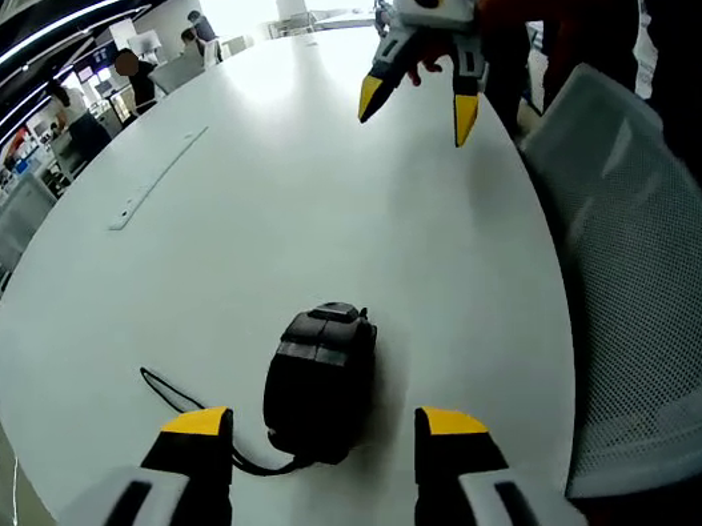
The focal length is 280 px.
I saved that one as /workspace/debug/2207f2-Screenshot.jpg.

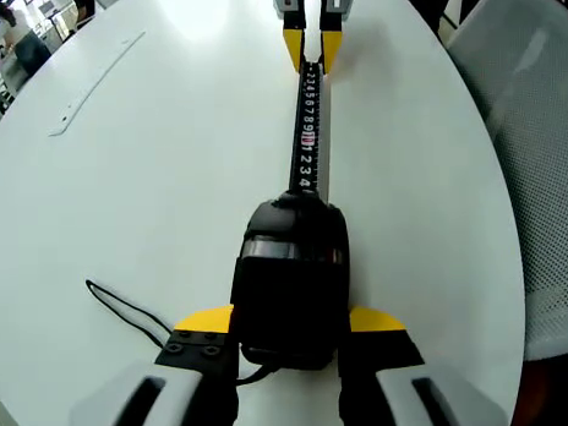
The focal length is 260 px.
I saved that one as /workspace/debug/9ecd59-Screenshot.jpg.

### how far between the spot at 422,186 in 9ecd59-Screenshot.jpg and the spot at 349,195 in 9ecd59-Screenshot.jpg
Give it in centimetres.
Approximately 6.6 cm.

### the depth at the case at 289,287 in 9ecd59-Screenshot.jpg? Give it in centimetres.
Approximately 9.1 cm.

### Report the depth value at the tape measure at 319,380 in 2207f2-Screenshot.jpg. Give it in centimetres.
Approximately 11.4 cm.

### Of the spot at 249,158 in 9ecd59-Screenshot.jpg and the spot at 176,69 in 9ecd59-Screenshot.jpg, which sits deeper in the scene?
The spot at 176,69 in 9ecd59-Screenshot.jpg.

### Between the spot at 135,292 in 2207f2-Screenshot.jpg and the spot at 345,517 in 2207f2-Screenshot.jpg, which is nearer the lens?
The spot at 345,517 in 2207f2-Screenshot.jpg.

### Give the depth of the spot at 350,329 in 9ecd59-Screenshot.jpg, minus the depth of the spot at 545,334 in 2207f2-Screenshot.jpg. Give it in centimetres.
-10.3 cm.

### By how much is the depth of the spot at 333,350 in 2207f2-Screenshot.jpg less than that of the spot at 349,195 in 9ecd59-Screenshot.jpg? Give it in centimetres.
7.5 cm.

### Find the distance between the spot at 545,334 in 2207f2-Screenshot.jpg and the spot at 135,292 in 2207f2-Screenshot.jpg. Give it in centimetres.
Approximately 42.2 cm.

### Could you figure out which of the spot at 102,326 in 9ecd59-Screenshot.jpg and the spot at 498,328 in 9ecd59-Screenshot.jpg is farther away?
The spot at 102,326 in 9ecd59-Screenshot.jpg.

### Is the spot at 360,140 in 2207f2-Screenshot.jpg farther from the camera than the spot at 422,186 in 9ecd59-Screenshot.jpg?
Yes.

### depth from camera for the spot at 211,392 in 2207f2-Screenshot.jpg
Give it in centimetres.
Approximately 18.8 cm.

